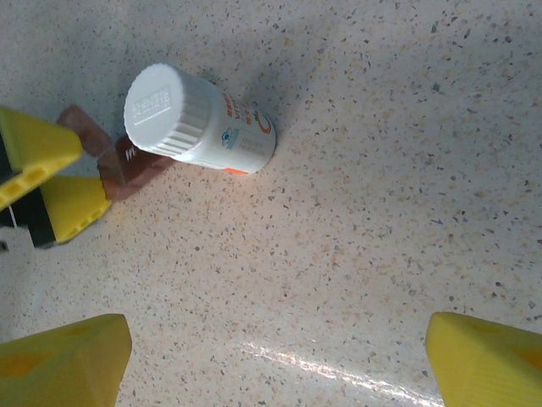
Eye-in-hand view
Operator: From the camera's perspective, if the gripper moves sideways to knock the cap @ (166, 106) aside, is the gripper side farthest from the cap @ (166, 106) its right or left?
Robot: Right
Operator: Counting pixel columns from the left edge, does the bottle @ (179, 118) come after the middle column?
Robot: No
